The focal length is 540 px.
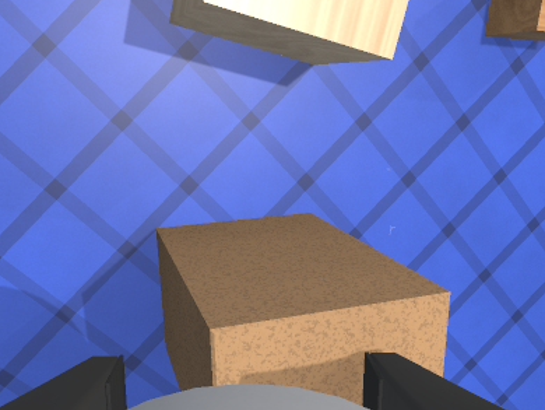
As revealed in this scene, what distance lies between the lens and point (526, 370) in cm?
29.5

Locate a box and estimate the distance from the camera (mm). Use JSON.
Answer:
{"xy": [291, 305], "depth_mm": 136}

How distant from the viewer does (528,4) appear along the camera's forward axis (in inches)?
8.64

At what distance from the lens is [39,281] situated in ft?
0.658

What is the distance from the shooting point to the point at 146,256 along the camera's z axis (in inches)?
8.36

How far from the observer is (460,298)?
0.269 m

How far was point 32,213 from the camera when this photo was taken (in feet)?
0.640

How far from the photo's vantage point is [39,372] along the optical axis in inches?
8.16
